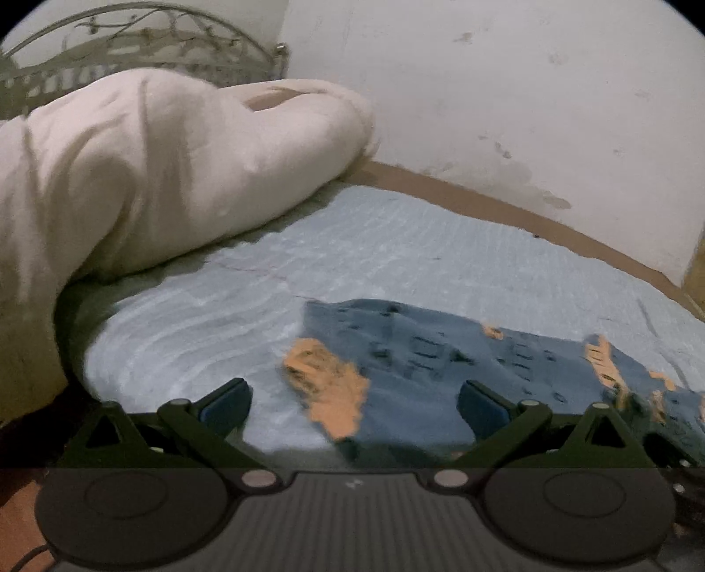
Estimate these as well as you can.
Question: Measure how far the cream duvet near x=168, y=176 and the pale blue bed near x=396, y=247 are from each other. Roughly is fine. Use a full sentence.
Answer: A string stretched from the cream duvet near x=168, y=176 to the pale blue bed near x=396, y=247 would measure 27 cm.

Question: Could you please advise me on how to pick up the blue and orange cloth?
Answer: Pinch a raised fold of the fabric gently between the gripper's fingers and lift it slowly.

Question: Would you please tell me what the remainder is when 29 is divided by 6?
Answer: The remainder is 5.

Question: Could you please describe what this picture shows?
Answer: A black gripper faces a blue and orange cloth lying on a pale blue bed, with a bulky cream bedding bundle to the left and a marked pale wall behind.

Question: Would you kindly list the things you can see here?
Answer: There is a bed with a pale blue cover, a thick cream bedding bundle, a blue and orange cloth, an ornate metal bed frame, a stained pale wall and parts of a black gripper.

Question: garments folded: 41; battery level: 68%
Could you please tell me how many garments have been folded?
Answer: 41 garments

